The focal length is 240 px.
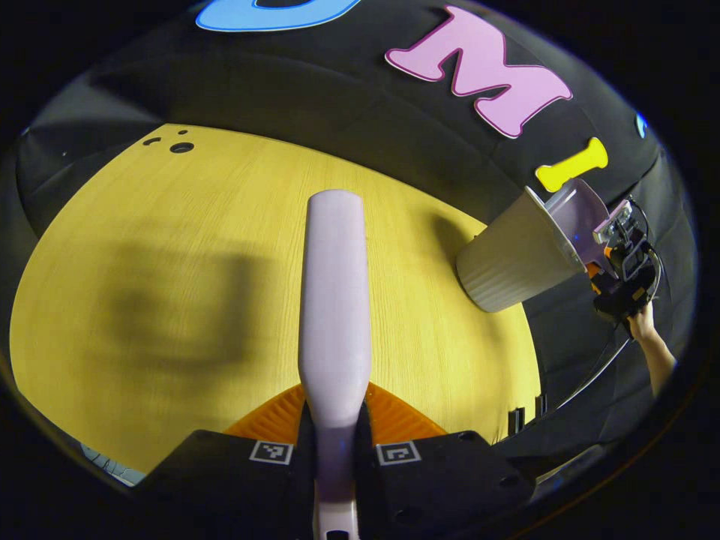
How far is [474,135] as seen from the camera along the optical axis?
1.466 ft

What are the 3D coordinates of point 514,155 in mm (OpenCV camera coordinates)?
(424, -345, 474)

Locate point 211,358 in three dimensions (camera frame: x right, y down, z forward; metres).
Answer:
(-0.161, 0.111, 0.209)

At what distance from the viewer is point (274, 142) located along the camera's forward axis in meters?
0.480

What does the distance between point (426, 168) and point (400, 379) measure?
561 millimetres

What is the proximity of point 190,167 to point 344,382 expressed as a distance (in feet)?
1.573

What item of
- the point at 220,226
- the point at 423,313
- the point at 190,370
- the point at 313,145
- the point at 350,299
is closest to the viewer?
the point at 350,299

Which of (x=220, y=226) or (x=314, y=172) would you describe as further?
(x=314, y=172)

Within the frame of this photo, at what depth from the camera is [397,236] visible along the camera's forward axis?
475 millimetres

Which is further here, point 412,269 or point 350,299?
point 412,269

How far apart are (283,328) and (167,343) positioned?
145 millimetres

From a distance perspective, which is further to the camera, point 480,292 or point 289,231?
point 480,292

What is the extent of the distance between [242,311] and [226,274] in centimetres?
6.2

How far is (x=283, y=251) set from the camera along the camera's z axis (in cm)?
33.2

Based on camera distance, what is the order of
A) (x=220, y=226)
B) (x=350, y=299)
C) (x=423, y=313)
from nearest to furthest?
(x=350, y=299) < (x=220, y=226) < (x=423, y=313)

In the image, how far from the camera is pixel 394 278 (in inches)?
16.02

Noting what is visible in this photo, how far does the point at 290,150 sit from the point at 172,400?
587mm

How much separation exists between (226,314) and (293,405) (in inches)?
7.44

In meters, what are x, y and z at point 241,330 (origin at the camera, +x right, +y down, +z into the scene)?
(-0.135, 0.080, 0.245)

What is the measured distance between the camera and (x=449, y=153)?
0.512 m

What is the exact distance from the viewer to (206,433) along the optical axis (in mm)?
58

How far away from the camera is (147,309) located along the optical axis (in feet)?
0.640

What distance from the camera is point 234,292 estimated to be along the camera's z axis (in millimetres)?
265
